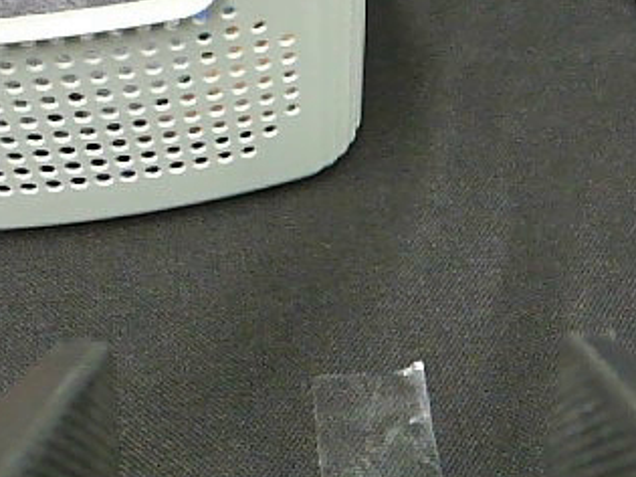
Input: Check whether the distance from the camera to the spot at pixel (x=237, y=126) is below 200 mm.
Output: no
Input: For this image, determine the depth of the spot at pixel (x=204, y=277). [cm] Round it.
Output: I'd say 43 cm.
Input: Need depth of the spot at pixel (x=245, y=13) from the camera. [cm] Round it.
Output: Close to 35 cm.
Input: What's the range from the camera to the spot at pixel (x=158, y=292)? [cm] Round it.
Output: 42 cm.
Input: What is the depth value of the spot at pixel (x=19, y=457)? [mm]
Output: About 91 mm.
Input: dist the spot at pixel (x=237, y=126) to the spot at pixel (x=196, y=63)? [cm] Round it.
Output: That's roughly 4 cm.
